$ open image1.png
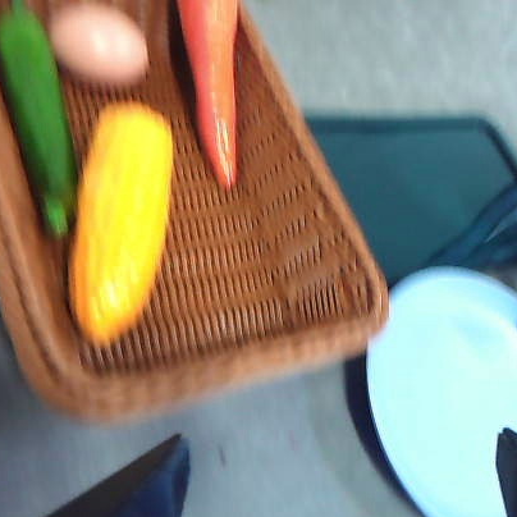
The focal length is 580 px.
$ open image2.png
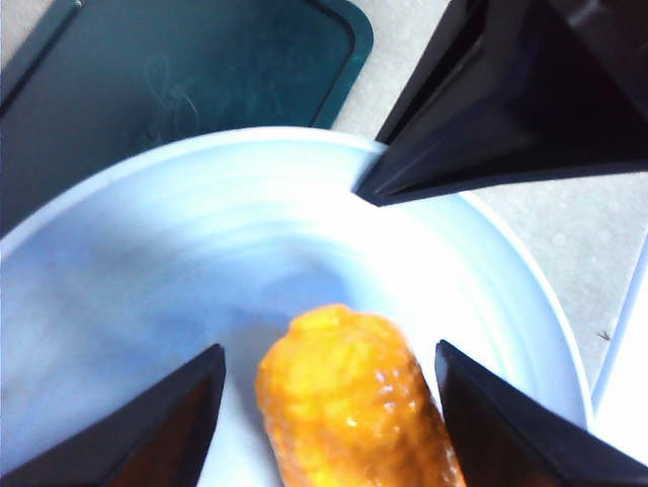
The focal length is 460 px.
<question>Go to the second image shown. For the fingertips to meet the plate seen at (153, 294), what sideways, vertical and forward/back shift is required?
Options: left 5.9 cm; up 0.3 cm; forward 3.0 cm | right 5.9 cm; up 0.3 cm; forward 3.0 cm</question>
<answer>left 5.9 cm; up 0.3 cm; forward 3.0 cm</answer>
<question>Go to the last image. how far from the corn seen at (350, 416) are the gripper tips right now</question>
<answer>2.1 cm</answer>
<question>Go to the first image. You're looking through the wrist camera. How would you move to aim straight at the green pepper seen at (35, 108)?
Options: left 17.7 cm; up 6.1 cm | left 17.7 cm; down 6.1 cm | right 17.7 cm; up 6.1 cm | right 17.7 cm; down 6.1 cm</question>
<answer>left 17.7 cm; up 6.1 cm</answer>
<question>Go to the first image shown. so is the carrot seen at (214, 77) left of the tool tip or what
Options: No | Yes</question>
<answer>Yes</answer>
